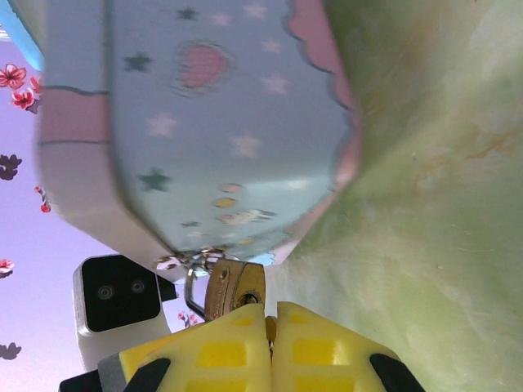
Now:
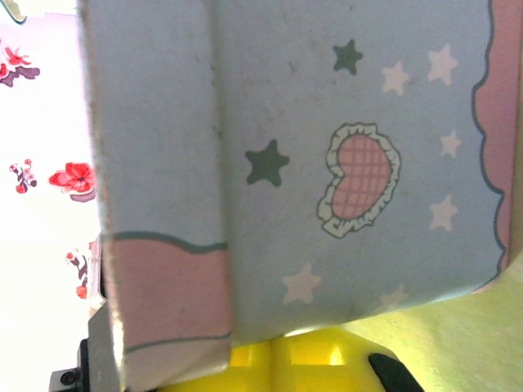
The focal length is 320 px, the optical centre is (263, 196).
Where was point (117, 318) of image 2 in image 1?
moved
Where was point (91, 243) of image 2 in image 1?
hidden
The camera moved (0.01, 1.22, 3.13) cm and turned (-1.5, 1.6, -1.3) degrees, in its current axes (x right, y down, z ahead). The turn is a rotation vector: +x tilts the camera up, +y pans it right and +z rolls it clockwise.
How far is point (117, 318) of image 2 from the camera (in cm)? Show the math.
Match in image 1: it moved, so can't triangulate
Depth ~ 4.6 cm
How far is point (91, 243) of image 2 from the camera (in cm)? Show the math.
Match in image 1: hidden, so can't triangulate
Depth ~ 65.6 cm
